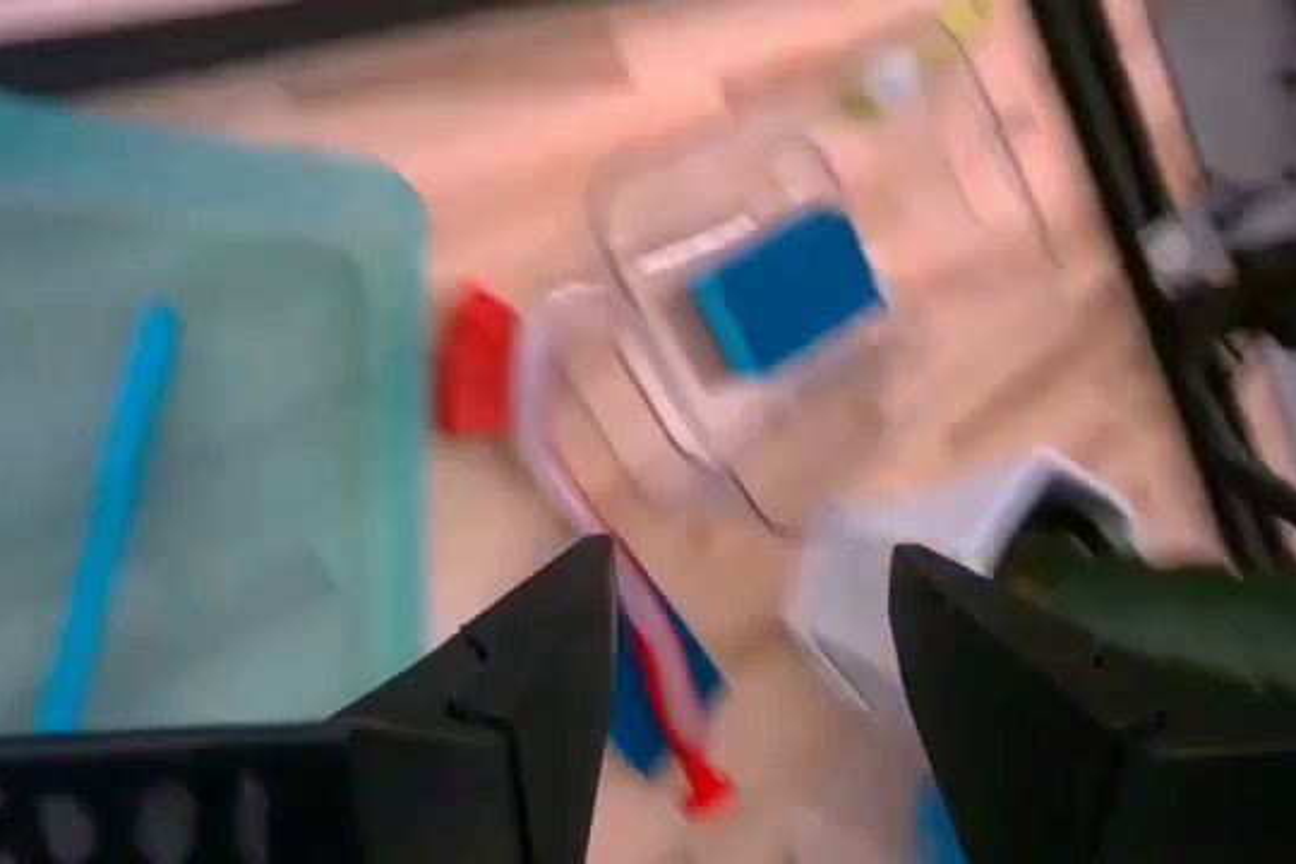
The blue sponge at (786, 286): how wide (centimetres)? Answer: 7.2
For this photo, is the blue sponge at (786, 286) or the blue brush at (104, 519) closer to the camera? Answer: blue brush
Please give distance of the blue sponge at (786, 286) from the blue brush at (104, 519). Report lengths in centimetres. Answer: 35.3
